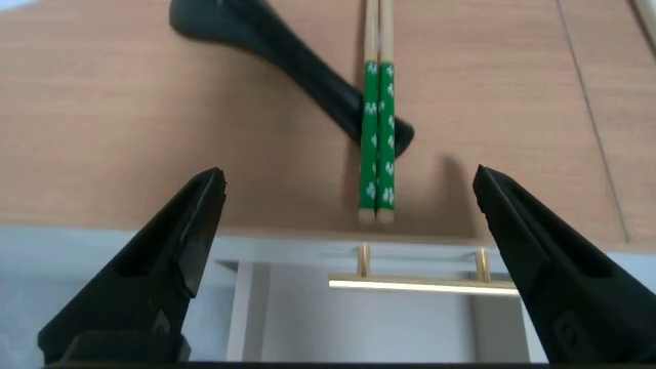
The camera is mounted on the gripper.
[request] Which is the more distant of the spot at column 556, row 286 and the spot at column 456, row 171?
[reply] The spot at column 456, row 171
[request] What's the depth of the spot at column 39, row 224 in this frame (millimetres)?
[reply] Approximately 172 millimeters
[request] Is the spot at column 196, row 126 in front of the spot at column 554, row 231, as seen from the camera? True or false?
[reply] False
